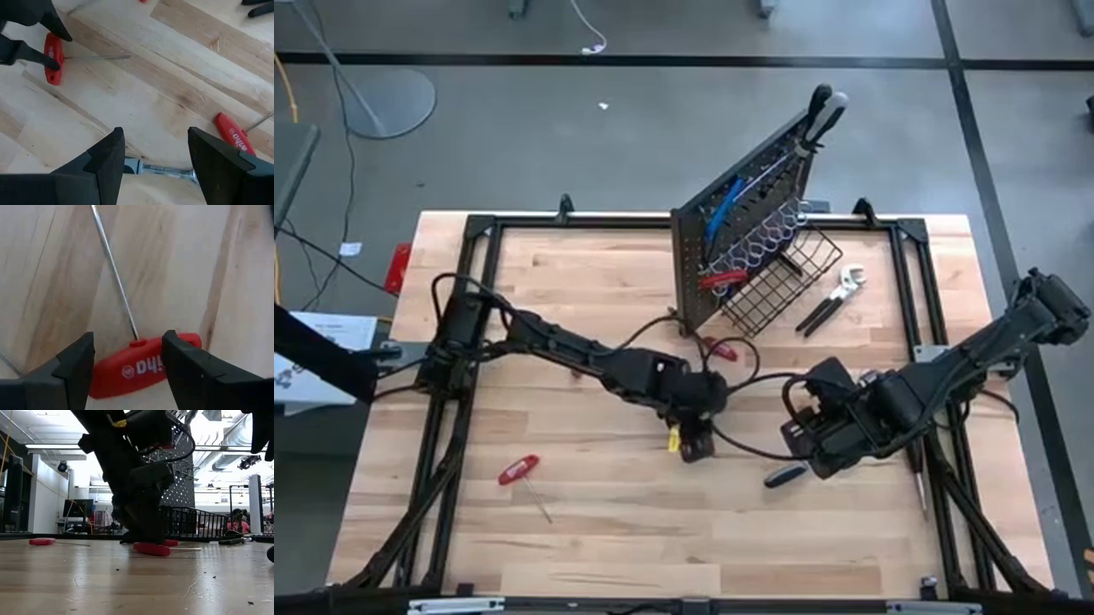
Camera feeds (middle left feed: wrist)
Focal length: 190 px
the red T-handle key at pixel column 142, row 367 relative to the jaws, all three axes please
right 0.7 cm, down 0.9 cm, back 1.2 cm
